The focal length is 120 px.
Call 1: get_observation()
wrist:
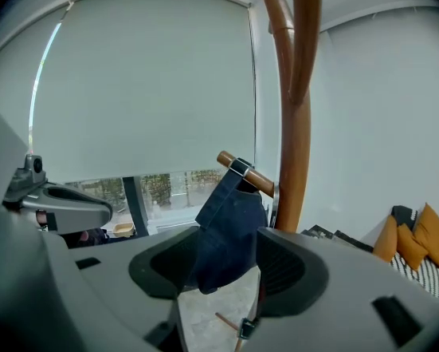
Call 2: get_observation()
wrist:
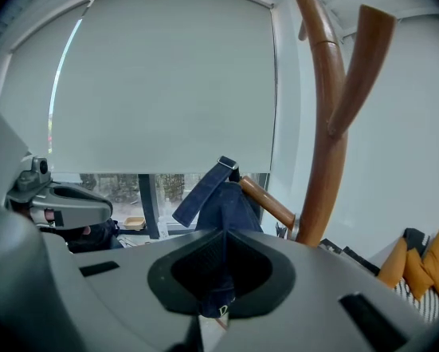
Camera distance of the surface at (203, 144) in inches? 27.8
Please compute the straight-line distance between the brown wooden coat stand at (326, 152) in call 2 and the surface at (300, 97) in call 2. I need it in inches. 31.4
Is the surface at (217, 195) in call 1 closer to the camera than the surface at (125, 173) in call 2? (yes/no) yes
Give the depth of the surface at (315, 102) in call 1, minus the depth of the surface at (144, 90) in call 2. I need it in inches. 10.9
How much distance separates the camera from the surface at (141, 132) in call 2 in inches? 23.4
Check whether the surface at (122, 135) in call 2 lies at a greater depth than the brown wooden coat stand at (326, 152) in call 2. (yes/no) yes
